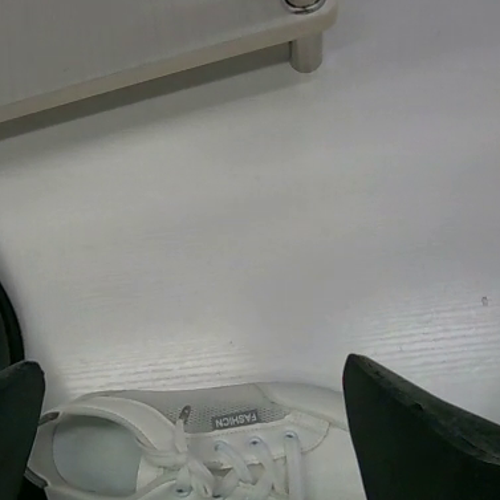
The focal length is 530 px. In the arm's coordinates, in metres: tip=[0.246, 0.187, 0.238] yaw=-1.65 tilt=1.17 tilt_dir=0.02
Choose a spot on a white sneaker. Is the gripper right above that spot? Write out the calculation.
White sneaker: at (261, 454)
Where the gripper would land: (267, 414)
Error right in the image ≈ -0.002 m
Error up in the image ≈ -0.022 m
Image right, in the arm's axes = (cos(yaw), sin(yaw)) = (cos(-1.65), sin(-1.65)) = (-0.079, -0.997)
Image up, in the arm's axes = (-sin(yaw), cos(yaw)) = (0.997, -0.079)
Move = error right · image right + error up · image up = -0.002 · (-0.079, -0.997) + (-0.022) · (0.997, -0.079) = (-0.022, 0.004) m
Target = tip + move = (0.246, 0.187) + (-0.022, 0.004) = (0.224, 0.191) m
Length of the move = √((-0.022)² + 0.004²) = 0.022 m
Lined up (within 0.02 m)? 0.022 ≥ 0.02, so no
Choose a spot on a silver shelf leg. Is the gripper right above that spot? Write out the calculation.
Silver shelf leg: at (311, 1)
Where the gripper would land: (267, 414)
Error right in the image ≈ 0.044 m
Error up in the image ≈ 0.254 m
Image right, in the arm's axes = (cos(yaw), sin(yaw)) = (cos(-1.65), sin(-1.65)) = (-0.079, -0.997)
Image up, in the arm's axes = (-sin(yaw), cos(yaw)) = (0.997, -0.079)
Move = error right · image right + error up · image up = 0.044 · (-0.079, -0.997) + 0.254 · (0.997, -0.079) = (0.250, -0.064) m
Target = tip + move = (0.246, 0.187) + (0.250, -0.064) = (0.496, 0.123) m
Length of the move = √(0.250² + (-0.064)²) = 0.258 m
Lined up (within 0.02 m)? 0.258 ≥ 0.02, so no
